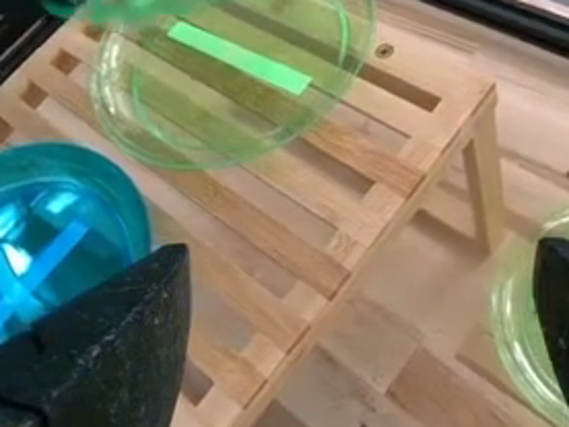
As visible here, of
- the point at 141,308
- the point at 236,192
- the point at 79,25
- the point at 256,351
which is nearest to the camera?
the point at 141,308

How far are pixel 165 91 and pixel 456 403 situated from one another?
25.0 cm

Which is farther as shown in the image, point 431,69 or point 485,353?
point 485,353

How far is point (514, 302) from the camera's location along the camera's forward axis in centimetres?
42.5

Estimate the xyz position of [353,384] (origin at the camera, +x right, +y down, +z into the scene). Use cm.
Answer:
(4.4, 10.8, 43.5)

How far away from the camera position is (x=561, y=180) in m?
0.449

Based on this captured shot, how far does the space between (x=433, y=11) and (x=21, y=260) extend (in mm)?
384

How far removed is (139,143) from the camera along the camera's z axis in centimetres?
34.5

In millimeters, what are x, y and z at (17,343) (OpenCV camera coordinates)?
(-28, 14, 73)

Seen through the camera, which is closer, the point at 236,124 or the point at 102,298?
the point at 102,298

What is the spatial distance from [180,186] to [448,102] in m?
0.135

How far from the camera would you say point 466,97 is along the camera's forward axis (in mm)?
306

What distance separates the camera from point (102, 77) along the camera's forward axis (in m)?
0.367

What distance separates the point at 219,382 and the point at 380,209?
0.099 meters

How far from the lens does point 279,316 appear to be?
0.284 m

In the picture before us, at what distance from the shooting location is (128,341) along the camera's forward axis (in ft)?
0.258

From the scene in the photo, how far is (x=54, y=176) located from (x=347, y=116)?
15.2 cm

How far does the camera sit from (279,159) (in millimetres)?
320

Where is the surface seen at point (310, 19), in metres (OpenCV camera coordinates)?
(0.014, -0.104, 0.353)

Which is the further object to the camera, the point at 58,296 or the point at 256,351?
the point at 58,296

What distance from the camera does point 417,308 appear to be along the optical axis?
0.443 m

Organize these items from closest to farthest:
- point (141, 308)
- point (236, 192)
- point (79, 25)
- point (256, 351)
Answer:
point (141, 308) < point (256, 351) < point (236, 192) < point (79, 25)
